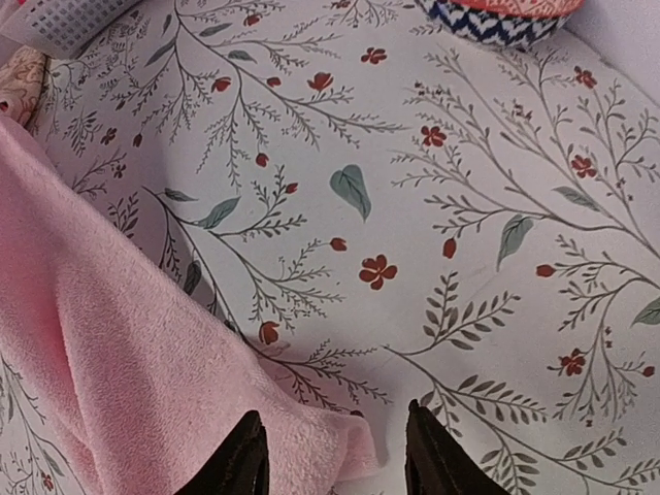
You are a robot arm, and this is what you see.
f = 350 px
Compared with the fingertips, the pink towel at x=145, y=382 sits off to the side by 9.5 cm to the left.
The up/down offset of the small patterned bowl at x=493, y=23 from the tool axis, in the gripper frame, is 12.9 cm up.
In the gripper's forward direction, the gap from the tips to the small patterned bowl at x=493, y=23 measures 11.4 cm.
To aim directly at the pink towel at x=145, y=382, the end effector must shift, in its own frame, down.
